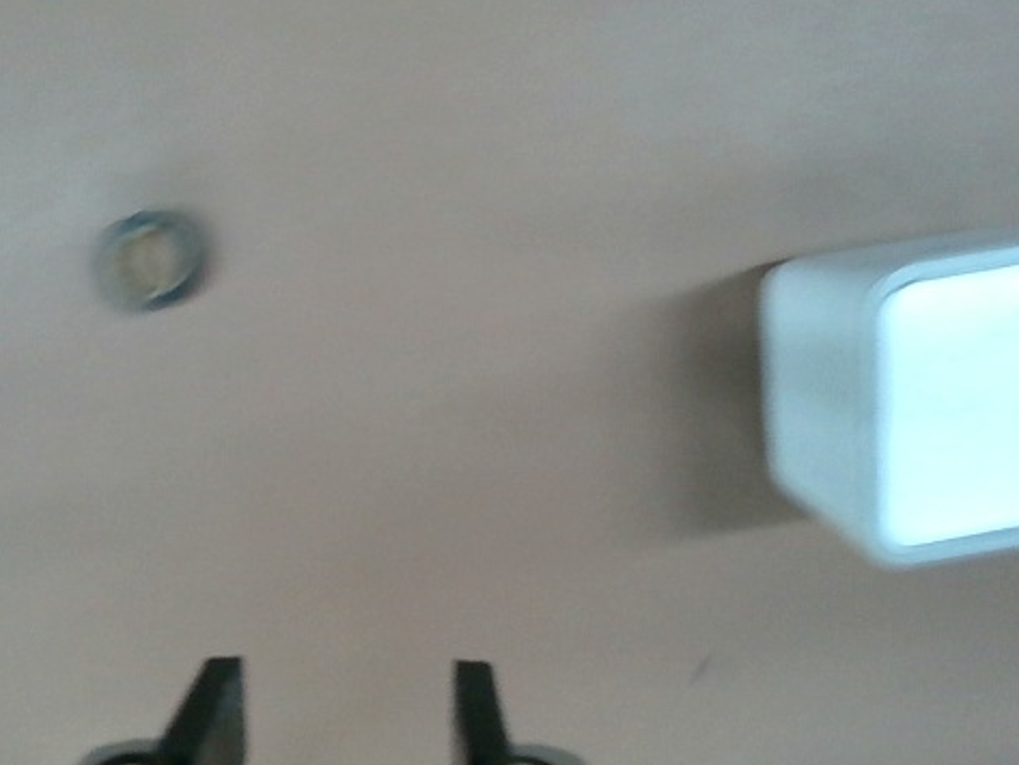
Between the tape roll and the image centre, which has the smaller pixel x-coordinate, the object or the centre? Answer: The object
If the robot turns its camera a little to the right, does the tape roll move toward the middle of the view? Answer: No
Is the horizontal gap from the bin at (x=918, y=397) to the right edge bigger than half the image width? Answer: No
